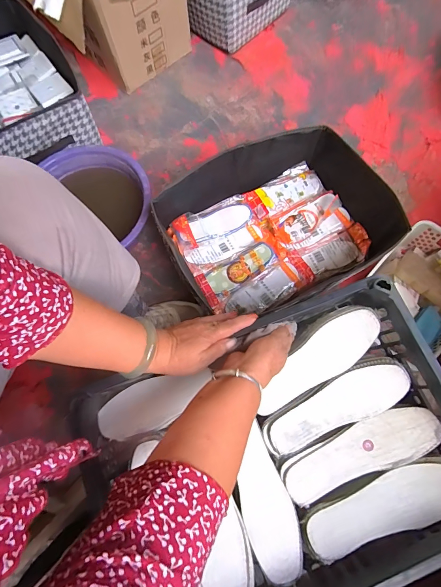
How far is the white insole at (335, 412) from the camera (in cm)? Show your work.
Edges: (264, 440), (406, 370)
True size ~ 23.8 cm
Size in pixels = sqrt((406 - 264)**2 + (440 - 370)**2) = 158 px
Focal length ~ 320 px
Distance from the camera = focal length * true size / size in pixels = 320 * 23.8 / 158 = 48.2 cm
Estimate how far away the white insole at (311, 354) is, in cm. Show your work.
Edges: (262, 394), (379, 325)
True size ~ 20.7 cm
Size in pixels = sqrt((379 - 262)**2 + (394 - 325)**2) = 136 px
Distance from the camera = focal length * true size / size in pixels = 320 * 20.7 / 136 = 48.7 cm
